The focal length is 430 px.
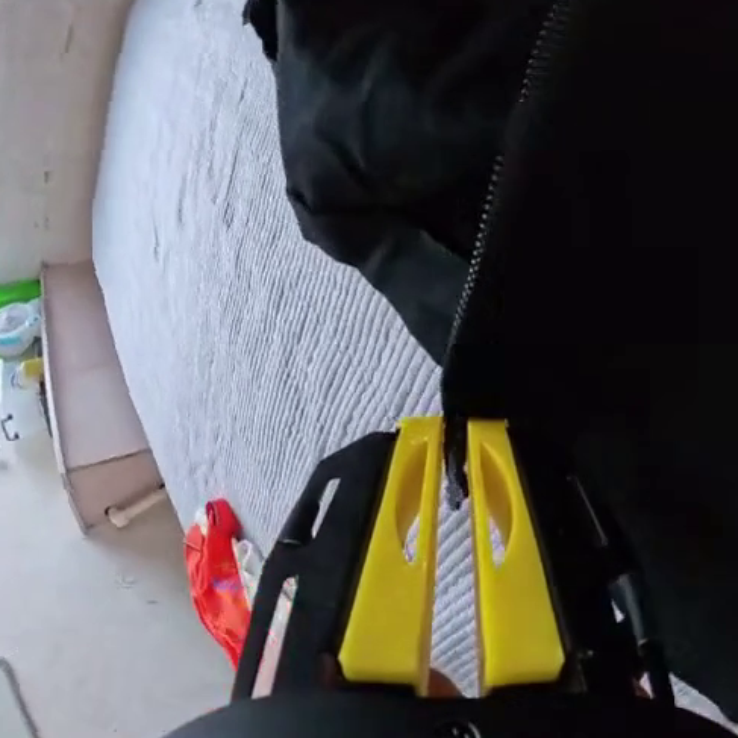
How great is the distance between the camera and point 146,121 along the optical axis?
84.1 centimetres

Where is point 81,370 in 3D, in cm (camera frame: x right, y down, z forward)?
(-105.3, -1.5, 139.5)

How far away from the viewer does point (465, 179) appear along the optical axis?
6.73 inches

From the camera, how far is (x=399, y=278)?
23.9 centimetres

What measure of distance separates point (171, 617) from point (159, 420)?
801mm

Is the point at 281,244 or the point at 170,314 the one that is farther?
the point at 170,314

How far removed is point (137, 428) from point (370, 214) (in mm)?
1356

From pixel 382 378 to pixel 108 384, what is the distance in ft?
4.758

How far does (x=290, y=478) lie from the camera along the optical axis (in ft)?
1.381

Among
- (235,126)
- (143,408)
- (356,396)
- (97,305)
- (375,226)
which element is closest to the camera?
(375,226)

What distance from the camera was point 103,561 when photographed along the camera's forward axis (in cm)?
127.5

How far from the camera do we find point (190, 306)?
2.048 feet

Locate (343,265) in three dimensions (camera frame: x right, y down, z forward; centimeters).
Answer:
(-1.9, -7.1, 29.6)

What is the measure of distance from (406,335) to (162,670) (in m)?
1.504

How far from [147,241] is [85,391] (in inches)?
31.22

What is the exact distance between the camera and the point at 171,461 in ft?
2.907

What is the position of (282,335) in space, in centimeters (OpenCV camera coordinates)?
(-7.9, -3.1, 39.1)

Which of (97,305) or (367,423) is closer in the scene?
(367,423)

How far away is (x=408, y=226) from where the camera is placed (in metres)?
0.215

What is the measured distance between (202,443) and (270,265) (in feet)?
1.327

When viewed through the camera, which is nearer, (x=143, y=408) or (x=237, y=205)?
(x=237, y=205)

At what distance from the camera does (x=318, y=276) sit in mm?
327

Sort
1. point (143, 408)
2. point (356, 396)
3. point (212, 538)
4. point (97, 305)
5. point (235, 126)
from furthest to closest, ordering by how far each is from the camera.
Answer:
point (97, 305) → point (143, 408) → point (212, 538) → point (235, 126) → point (356, 396)
